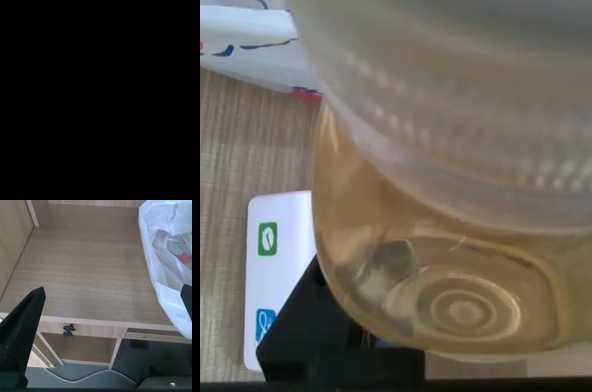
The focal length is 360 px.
what depth is the scanner at pixel (278, 271) at
Answer:
about 7.8 inches
Is the point at (252, 276) farther from the camera than the point at (267, 15), or is it the other way around?
Answer:
the point at (252, 276)
Could you tell me how far apart the point at (251, 231) and the scanner at pixel (278, 271) really are?
Answer:
about 1.3 inches
